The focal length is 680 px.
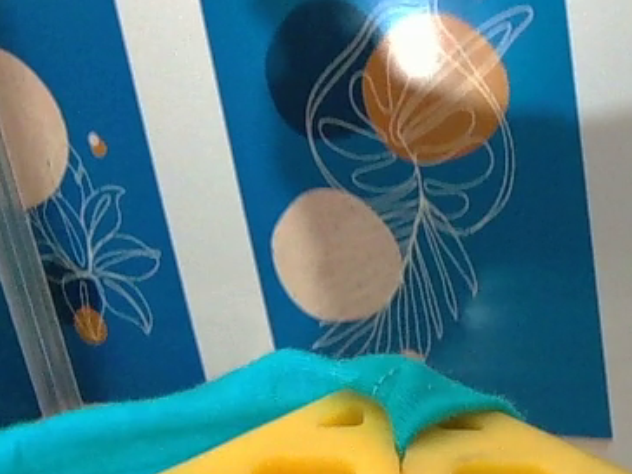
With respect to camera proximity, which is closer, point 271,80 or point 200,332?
point 271,80

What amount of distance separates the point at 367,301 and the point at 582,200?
28.6 cm

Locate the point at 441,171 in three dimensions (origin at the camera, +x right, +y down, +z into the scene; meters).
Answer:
(0.138, -0.072, 0.731)

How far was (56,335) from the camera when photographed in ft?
3.59

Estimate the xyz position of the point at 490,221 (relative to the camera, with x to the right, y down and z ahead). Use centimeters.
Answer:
(18.9, -1.7, 72.5)

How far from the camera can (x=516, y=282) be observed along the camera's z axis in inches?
28.93

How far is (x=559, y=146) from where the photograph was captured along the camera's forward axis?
2.180 feet

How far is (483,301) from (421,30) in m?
0.31

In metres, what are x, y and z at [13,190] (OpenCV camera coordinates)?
(-0.431, -0.070, 1.029)

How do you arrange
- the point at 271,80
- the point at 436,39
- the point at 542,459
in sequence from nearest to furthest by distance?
the point at 542,459
the point at 436,39
the point at 271,80

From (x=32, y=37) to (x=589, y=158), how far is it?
0.73m

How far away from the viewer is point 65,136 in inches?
37.82

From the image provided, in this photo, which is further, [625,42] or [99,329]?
[99,329]

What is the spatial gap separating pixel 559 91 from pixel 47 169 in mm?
707

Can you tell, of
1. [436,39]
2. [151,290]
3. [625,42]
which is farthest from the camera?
[151,290]

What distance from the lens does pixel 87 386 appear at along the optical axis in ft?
3.65

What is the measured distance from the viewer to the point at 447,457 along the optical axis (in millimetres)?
72

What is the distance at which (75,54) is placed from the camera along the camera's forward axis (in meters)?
0.91

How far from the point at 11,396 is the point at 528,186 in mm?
805

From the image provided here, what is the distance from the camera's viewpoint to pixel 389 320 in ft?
2.71

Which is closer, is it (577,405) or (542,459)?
(542,459)

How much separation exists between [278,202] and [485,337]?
29.3cm

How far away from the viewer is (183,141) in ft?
2.87
